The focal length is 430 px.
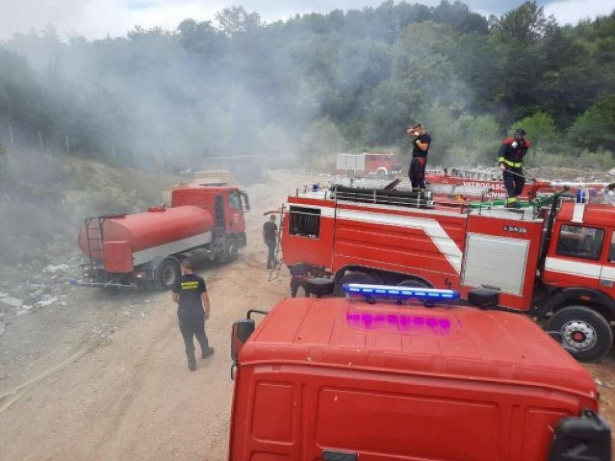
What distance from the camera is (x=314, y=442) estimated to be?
7.39 feet

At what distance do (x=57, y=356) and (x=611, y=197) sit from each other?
995 cm

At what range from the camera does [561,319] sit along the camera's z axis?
6441mm

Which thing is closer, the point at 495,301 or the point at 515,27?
the point at 495,301

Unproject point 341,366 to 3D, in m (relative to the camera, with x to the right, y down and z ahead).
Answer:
(0.18, 0.71, 2.27)

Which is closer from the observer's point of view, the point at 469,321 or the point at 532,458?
the point at 532,458

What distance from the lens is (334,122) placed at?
4994 cm

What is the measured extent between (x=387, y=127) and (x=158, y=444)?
44.0 m

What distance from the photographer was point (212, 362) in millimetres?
6590

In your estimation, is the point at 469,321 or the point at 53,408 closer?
the point at 469,321

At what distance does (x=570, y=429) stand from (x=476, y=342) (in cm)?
62

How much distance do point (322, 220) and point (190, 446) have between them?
15.9ft

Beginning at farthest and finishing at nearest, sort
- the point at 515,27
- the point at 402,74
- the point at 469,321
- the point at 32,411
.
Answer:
the point at 515,27 → the point at 402,74 → the point at 32,411 → the point at 469,321

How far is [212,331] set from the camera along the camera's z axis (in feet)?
25.6

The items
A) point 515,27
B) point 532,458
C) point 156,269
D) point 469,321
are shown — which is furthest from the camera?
point 515,27

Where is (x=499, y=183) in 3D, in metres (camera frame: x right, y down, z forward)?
(5.13, -1.26, 11.55)

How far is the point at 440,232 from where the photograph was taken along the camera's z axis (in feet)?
24.0

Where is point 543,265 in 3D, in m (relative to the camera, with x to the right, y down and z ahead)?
(3.65, 0.53, 6.71)

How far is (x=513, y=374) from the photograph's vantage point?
85.5 inches

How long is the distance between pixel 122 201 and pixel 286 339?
669 inches

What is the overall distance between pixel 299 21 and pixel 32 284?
184 feet

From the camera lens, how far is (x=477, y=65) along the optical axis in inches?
1901

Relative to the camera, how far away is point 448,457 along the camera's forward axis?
2158mm
